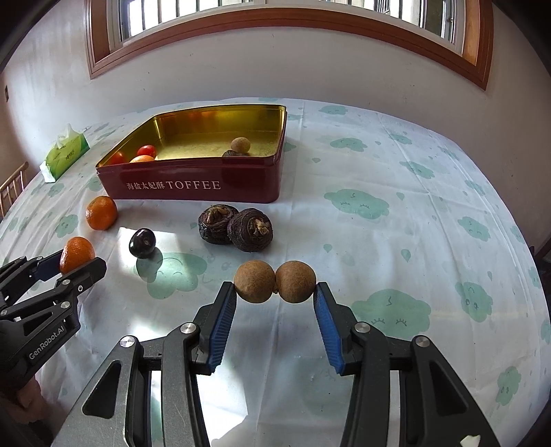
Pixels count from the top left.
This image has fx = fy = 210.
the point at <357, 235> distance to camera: 18.3 cm
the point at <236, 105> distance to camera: 28.7 cm
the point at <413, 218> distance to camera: 19.8 cm
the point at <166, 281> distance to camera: 15.2 cm
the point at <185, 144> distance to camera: 30.1 cm
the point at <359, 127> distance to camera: 35.7 cm
